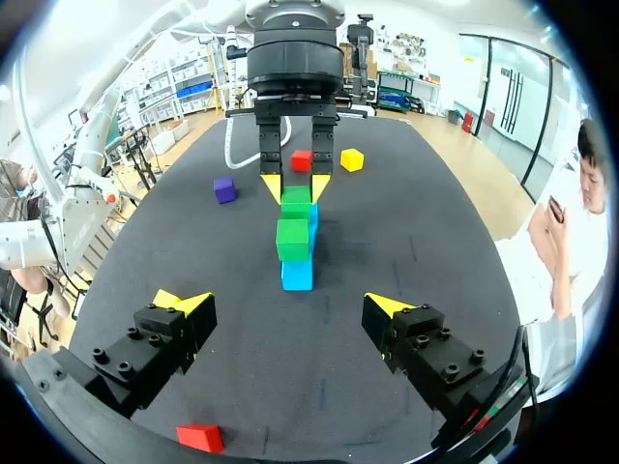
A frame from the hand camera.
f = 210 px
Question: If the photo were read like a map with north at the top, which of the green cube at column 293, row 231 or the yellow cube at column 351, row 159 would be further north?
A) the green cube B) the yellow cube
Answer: B)

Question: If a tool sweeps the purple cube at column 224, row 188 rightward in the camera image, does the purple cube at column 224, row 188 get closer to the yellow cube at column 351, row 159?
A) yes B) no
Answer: A)

